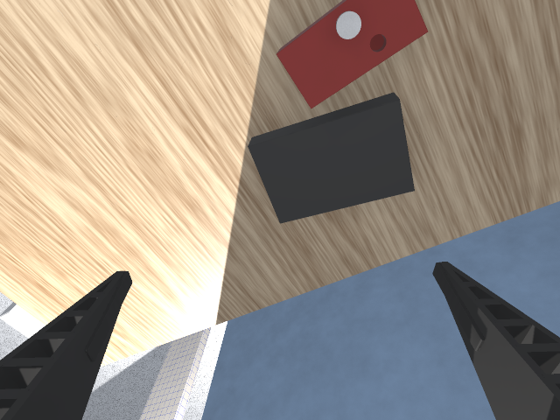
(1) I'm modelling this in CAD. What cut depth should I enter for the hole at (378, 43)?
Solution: Around 1 cm.
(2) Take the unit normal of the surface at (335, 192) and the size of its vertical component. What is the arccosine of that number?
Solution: Around 0 deg.
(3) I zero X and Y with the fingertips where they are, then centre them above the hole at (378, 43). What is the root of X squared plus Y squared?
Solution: Around 8 cm.
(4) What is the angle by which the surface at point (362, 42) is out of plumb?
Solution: Around 90 deg.
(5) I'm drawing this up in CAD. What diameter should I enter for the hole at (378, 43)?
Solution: Around 1 cm.
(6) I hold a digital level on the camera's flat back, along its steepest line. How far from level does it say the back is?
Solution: Around 32 deg.
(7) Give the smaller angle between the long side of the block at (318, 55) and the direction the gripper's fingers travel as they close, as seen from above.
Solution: Around 34 deg.
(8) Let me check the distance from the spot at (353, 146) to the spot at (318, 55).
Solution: Around 8 cm.
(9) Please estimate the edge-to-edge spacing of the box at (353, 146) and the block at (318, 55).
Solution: Around 2 cm.
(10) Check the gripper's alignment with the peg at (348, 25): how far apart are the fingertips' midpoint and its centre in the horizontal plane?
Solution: Around 7 cm.
